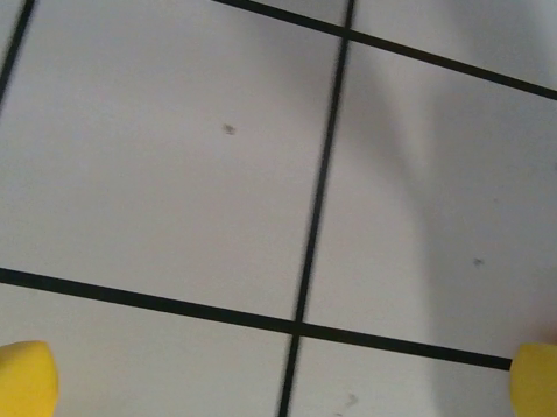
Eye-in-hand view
Q: What is the depth value of the spot at [228, 190] (m)? No need to be exact. Answer in a sentence.
A: The spot at [228, 190] has a depth from the camera of 0.14 m.
Q: How far does the camera sit from the spot at [466, 47] (m)? No need to be exact. Answer in a sentence.
A: The distance between the lens and the spot at [466, 47] is 0.17 m.
Q: i need the depth for the spot at [452, 216]
(in m) No need to be exact. Answer in a sentence.
A: The spot at [452, 216] is at a depth of 0.16 m.
Q: the depth at the spot at [27, 70] (m)? No need to be exact. Answer in a sentence.
A: The spot at [27, 70] is at a depth of 0.13 m.
Q: Distance, the spot at [228, 190] to the spot at [159, 214] (m)? No need to be exact. Answer in a sentence.
A: A string stretched from the spot at [228, 190] to the spot at [159, 214] would measure 0.02 m.
Q: Taking depth into account, what's the distance between the spot at [27, 70] and the spot at [466, 47] (m)? No need to be exact. Answer in a sentence.
A: Taking depth into account, the spot at [27, 70] and the spot at [466, 47] are 0.15 m apart.
